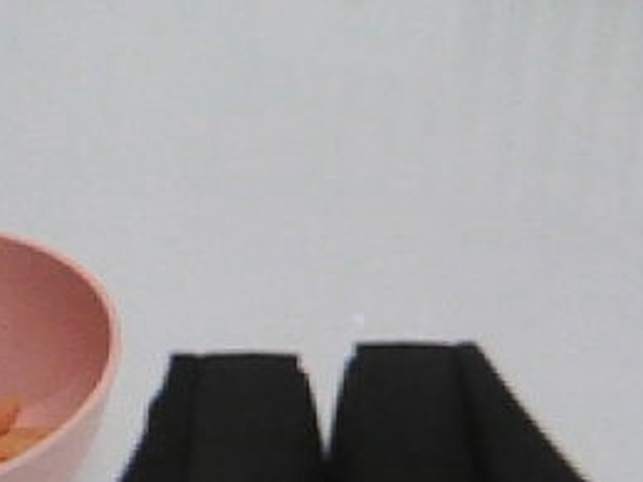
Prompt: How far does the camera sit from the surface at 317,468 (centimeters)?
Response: 11 centimetres

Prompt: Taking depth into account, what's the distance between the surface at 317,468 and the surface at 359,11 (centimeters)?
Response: 72 centimetres

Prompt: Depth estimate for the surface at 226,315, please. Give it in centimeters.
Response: 48 centimetres

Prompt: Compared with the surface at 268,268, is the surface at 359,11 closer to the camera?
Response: No

